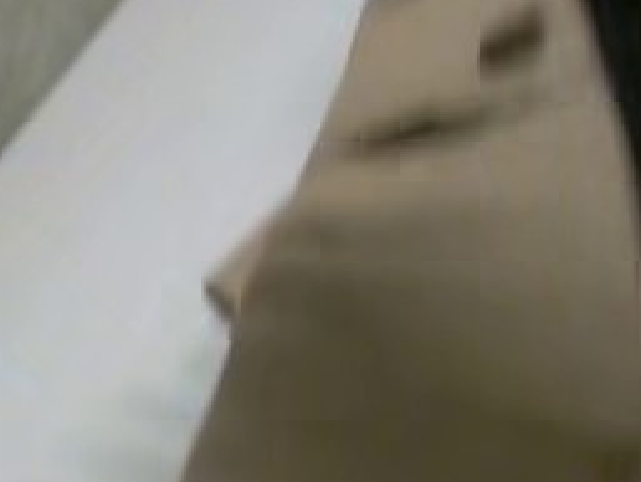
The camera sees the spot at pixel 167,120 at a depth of 50.3 centimeters.
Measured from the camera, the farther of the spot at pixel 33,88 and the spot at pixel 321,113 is the spot at pixel 33,88.
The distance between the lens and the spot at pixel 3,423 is 39.1 centimeters.
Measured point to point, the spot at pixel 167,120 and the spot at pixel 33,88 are 22.0 centimeters apart.
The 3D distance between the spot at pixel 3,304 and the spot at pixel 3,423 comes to 9.7 centimeters.
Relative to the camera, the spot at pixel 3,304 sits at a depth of 47.2 centimeters.
